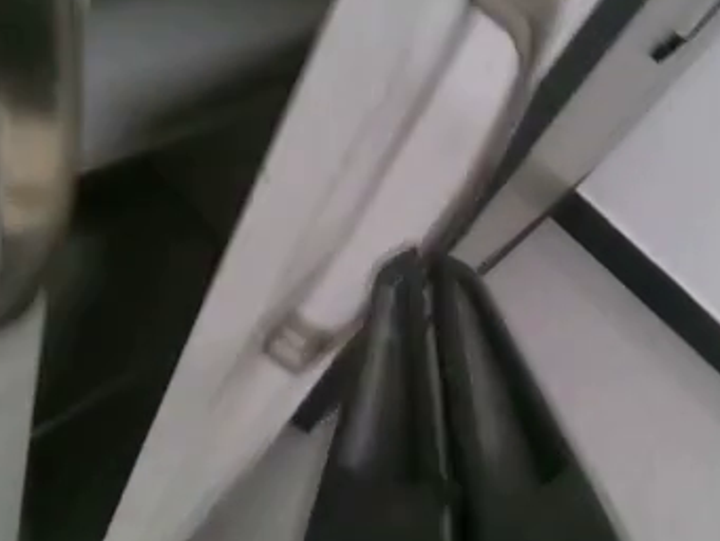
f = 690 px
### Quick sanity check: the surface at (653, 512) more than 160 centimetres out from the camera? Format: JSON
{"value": false}

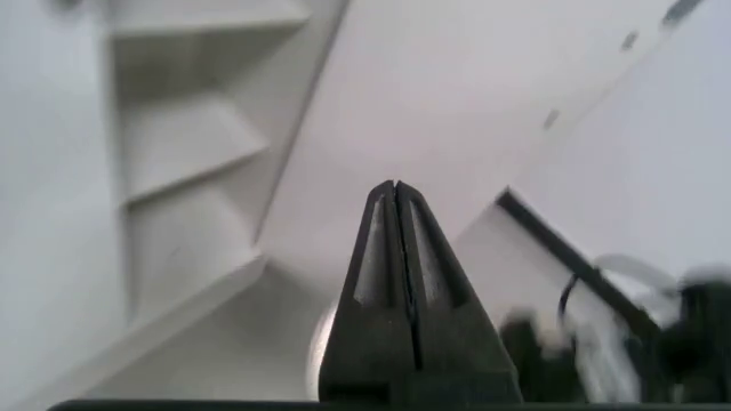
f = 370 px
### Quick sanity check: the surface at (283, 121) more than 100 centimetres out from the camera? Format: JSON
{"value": false}

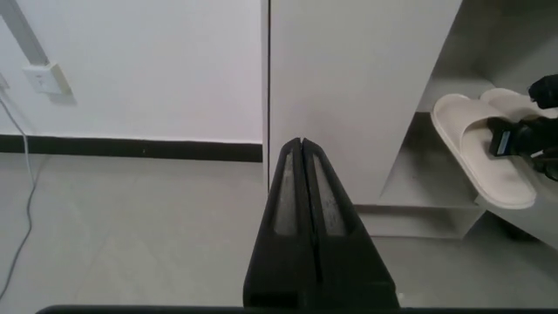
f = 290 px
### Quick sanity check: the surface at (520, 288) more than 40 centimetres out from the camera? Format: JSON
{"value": true}

